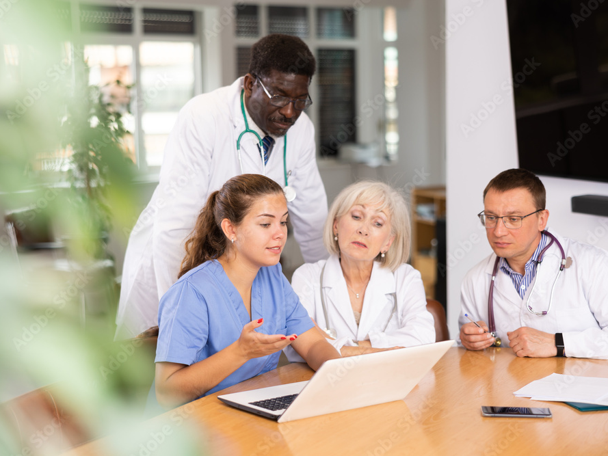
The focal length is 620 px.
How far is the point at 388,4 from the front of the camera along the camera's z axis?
691cm

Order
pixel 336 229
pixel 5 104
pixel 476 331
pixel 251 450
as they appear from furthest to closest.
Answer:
pixel 336 229
pixel 476 331
pixel 251 450
pixel 5 104

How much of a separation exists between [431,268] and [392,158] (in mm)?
2329

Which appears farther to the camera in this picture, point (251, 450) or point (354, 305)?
point (354, 305)

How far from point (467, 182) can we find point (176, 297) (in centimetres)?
219

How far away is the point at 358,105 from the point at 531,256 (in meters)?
6.03

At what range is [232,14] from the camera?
20.8 ft

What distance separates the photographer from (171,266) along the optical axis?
213 cm

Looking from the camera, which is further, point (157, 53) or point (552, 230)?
point (157, 53)

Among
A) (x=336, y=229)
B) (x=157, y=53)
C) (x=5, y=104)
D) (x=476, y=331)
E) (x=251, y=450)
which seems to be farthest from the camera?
(x=157, y=53)

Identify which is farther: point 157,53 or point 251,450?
point 157,53

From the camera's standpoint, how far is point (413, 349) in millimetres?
1373

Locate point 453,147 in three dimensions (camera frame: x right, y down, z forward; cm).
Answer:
(85, -46, 348)

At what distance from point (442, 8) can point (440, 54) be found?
489 mm

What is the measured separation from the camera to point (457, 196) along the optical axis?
3494 millimetres

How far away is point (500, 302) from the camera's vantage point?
7.06 ft

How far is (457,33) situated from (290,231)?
10.4 feet

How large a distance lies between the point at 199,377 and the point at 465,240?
2.19m

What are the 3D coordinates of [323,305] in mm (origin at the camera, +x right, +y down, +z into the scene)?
(73, 283, 2257)

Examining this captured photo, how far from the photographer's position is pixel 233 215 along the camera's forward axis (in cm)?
182

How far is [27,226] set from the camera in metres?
0.33

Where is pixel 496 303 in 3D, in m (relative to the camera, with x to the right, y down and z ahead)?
(0.68, 0.26, 2.16)

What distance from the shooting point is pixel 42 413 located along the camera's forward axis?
407 millimetres
